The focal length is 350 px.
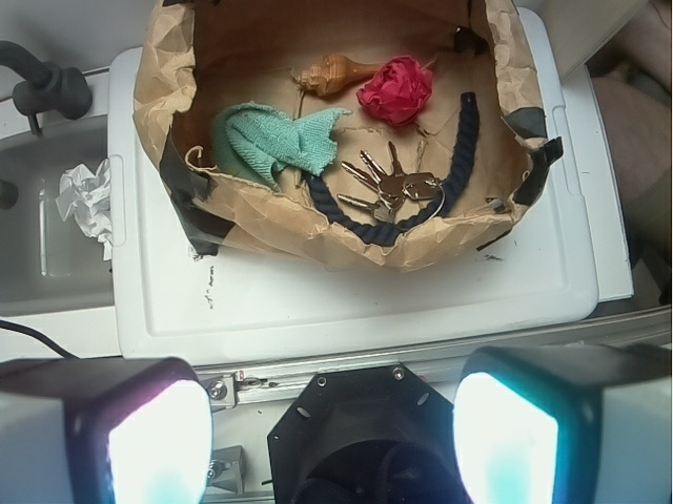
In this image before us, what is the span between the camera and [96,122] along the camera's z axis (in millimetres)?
331

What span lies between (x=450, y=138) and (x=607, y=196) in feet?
0.507

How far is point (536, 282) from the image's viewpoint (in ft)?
0.943

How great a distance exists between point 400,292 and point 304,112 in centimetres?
17.8

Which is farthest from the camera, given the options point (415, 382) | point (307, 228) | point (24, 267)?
point (24, 267)

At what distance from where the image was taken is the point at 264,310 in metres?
0.295

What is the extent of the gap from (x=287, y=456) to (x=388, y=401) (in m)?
0.088

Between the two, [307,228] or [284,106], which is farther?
[284,106]

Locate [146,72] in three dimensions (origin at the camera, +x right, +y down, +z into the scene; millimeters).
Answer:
(-103, -109, 198)

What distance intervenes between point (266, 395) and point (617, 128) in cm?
50.3

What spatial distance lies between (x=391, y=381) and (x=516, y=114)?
20.6 centimetres

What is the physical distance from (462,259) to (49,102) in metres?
0.402

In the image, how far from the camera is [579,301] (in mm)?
285

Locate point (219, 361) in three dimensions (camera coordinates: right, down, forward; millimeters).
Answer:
(-86, 89, 293)

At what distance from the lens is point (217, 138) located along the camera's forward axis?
0.289m

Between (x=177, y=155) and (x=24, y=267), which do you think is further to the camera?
(x=24, y=267)

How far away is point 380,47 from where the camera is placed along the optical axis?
1.001 feet

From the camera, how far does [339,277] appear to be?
29.4 cm

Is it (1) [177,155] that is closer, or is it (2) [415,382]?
(1) [177,155]

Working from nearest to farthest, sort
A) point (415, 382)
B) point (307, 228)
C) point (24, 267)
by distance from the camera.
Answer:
point (307, 228)
point (415, 382)
point (24, 267)

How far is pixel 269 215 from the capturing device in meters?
0.173

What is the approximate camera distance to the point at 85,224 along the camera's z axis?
332 millimetres

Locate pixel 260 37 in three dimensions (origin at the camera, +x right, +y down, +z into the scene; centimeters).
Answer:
(-5.2, -19.2, 29.4)
